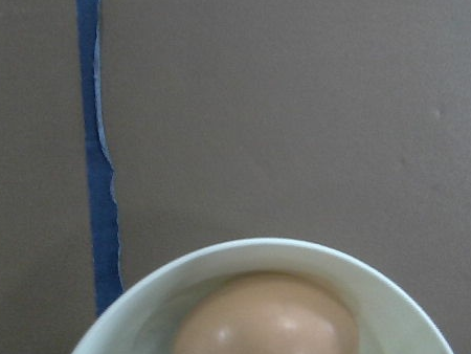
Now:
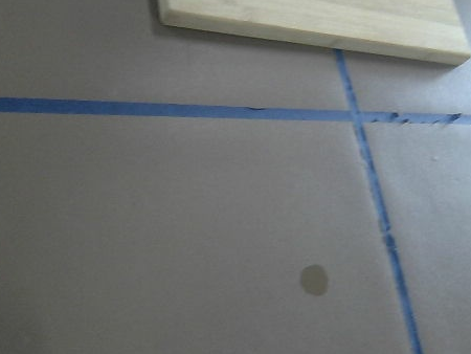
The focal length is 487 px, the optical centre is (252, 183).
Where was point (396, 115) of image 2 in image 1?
out of view
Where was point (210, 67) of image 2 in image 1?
out of view
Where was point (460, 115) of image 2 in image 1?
out of view
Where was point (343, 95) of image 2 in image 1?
out of view
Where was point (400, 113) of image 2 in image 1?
out of view
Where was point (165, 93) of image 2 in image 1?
out of view
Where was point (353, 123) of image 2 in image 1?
out of view
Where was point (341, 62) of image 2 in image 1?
out of view
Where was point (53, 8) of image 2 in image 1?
out of view
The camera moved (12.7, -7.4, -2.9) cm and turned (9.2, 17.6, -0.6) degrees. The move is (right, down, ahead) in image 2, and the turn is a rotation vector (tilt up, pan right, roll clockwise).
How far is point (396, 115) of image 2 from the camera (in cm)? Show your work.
In image 1: out of view, so can't triangulate
Depth by eye: about 44.8 cm
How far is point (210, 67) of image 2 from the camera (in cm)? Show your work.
In image 1: out of view, so can't triangulate
Depth by eye: about 37.3 cm
